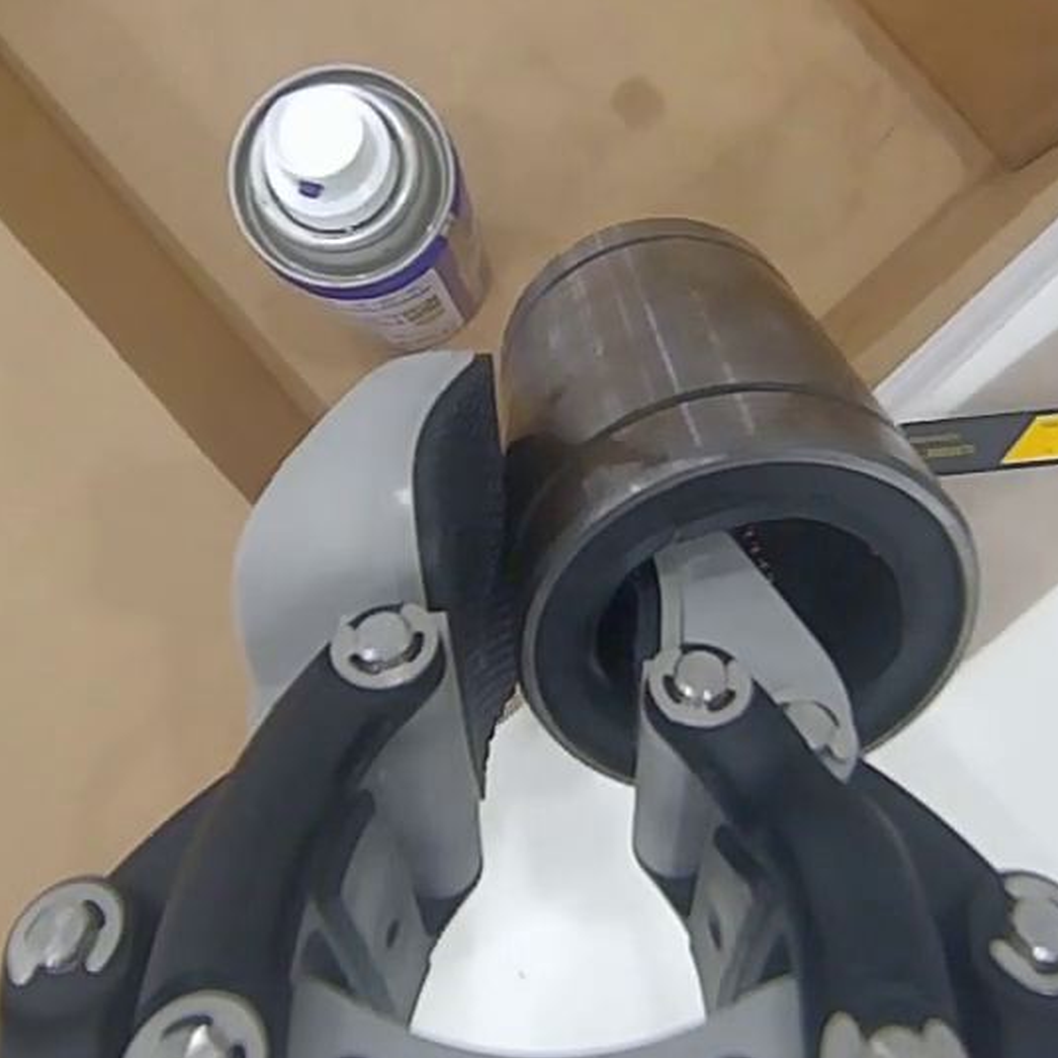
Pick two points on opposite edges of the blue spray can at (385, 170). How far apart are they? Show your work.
Physical size: about 4.4 cm
Edges: (311, 297), (426, 101)
Size in pixels = sqrt((426 - 311)^2 + (297 - 101)^2) = 227 px
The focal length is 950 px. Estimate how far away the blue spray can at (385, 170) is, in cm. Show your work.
Distance = focal length * physical size / size in pixels = 950 * 4.4 / 227 = 18.4 cm
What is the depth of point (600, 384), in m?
0.128
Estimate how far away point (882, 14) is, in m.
0.269
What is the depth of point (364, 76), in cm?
18.1
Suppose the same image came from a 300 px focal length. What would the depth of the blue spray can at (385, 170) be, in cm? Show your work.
Distance = focal length * physical size / size in pixels = 300 * 4.4 / 227 = 5.8 cm
